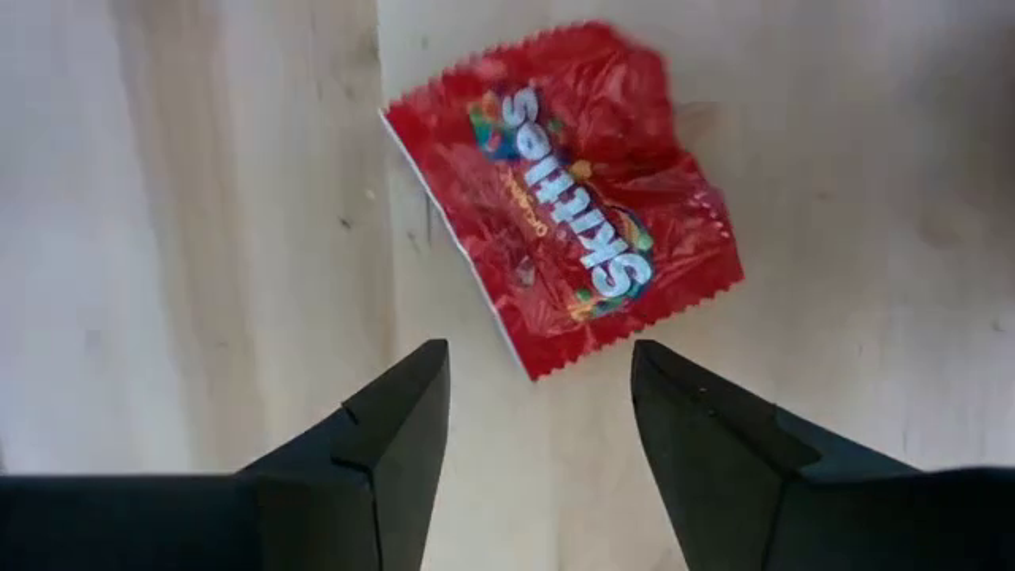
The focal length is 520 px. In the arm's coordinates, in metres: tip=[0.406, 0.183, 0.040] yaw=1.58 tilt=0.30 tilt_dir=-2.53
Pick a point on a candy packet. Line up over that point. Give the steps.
Candy packet: at (565, 194)
Where the gripper would land: (564, 339)
Gap right in the picture ≈ 0.000 m
Gap up in the picture ≈ 0.038 m
Picture right, in the arm's axes = (cos(yaw), sin(yaw)) = (cos(1.58), sin(1.58)) = (-0.009, 1.000)
Picture up, in the arm's axes = (-sin(yaw), cos(yaw)) = (-1.000, -0.009)
Move = gap right × picture right + gap up × picture up = 0.000 × (-0.009, 1.000) + 0.038 × (-1.000, -0.009) = (-0.038, 0.000) m
Target = tip + move = (0.406, 0.183) + (-0.038, 0.000) = (0.368, 0.183) m
Length of the move = √((-0.038)² + 0.000²) = 0.038 m
Lined up before moving (within 0.02 m)? 0.038 ≥ 0.02, so no
